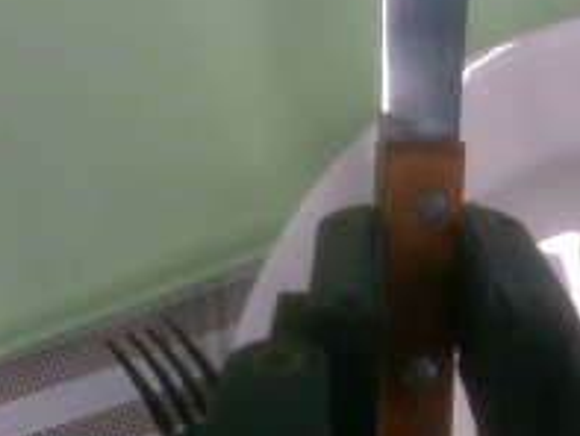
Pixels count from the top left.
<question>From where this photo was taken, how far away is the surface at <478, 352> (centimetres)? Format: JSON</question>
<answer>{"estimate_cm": 7.7}</answer>
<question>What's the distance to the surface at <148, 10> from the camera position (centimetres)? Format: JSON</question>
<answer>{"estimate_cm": 17.9}</answer>
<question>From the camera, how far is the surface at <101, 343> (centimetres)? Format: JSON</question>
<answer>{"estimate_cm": 18.8}</answer>
